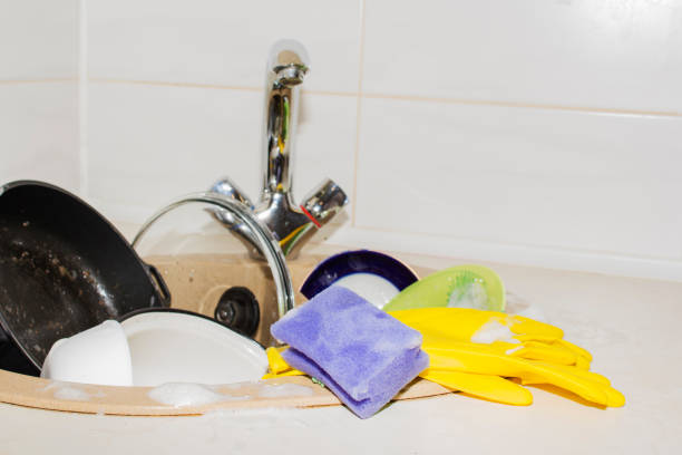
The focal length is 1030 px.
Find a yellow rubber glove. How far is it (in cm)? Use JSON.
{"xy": [504, 355], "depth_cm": 88.3}
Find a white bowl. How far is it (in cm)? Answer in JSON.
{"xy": [91, 357], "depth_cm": 88.6}
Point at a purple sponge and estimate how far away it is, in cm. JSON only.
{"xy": [351, 348], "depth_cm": 83.1}
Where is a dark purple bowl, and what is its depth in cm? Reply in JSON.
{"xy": [357, 267], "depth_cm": 117.5}
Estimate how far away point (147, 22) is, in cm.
134.9
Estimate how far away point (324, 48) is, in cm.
128.7
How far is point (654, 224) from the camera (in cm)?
123.9
